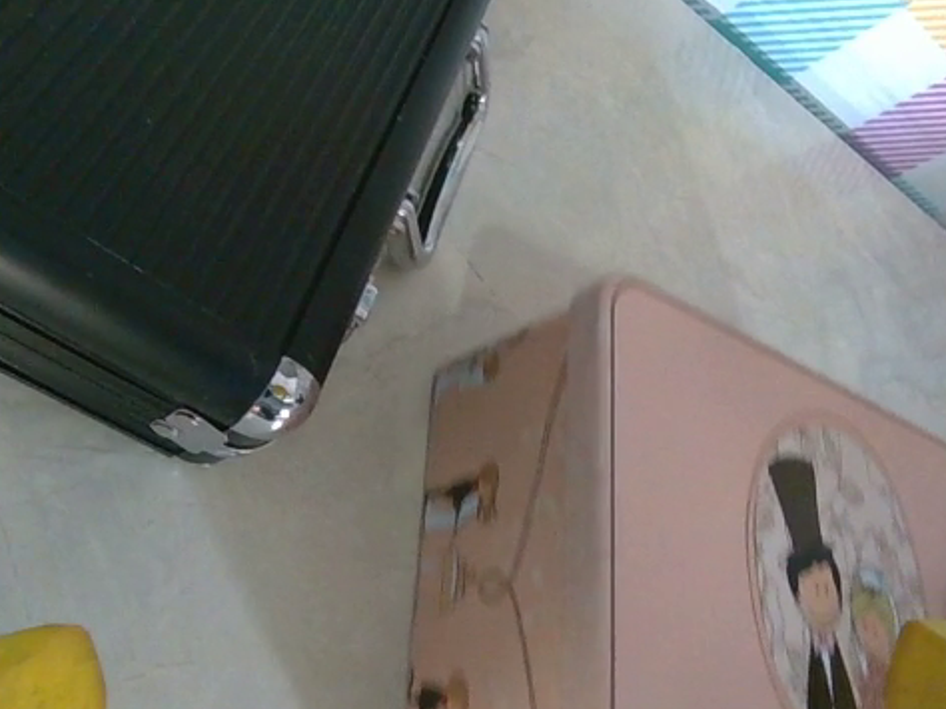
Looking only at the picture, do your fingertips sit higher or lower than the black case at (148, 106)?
lower
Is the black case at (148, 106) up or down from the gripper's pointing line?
up
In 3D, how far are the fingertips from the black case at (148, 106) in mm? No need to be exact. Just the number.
139
